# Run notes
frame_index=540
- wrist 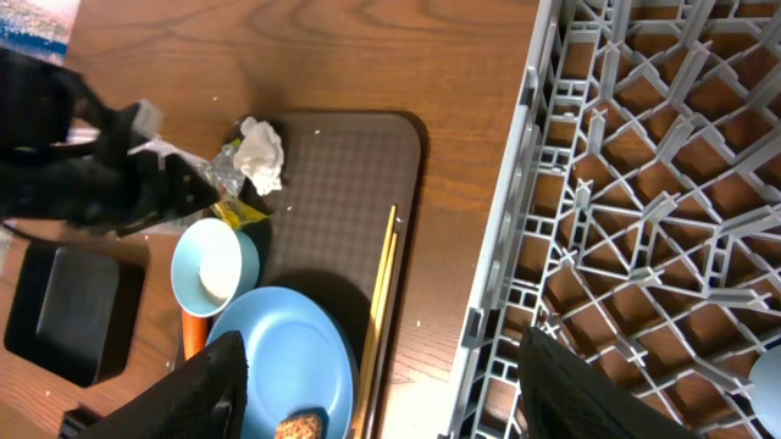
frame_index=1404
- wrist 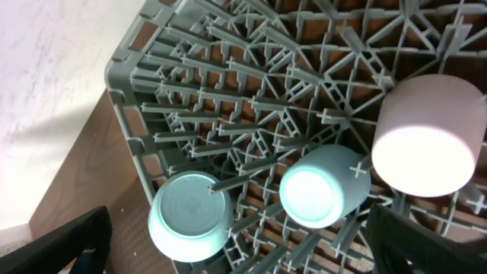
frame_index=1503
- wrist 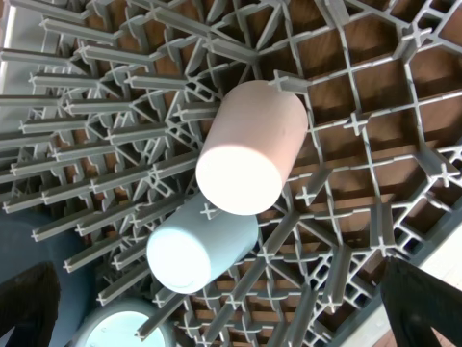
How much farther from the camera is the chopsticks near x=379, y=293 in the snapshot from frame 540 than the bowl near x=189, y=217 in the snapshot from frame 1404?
123 mm
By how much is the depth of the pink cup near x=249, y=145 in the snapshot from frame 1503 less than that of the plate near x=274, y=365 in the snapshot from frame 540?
279 mm
